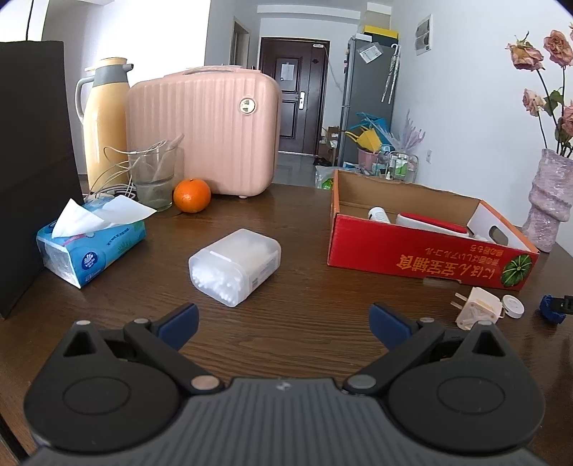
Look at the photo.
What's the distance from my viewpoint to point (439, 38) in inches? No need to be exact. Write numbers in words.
Fifty inches
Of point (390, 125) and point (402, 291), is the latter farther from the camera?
No
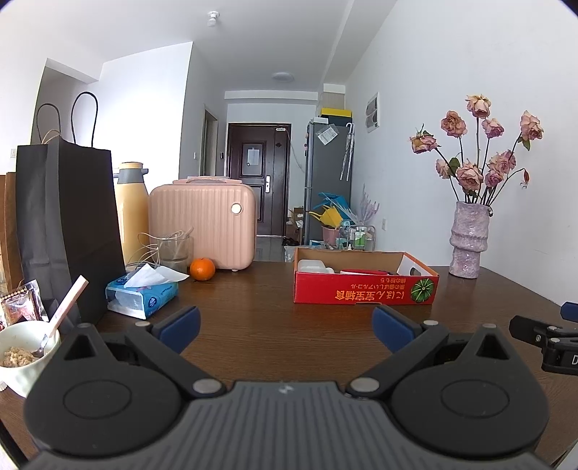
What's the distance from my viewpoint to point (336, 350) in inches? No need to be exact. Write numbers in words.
Fifteen inches
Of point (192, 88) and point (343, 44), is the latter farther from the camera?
No
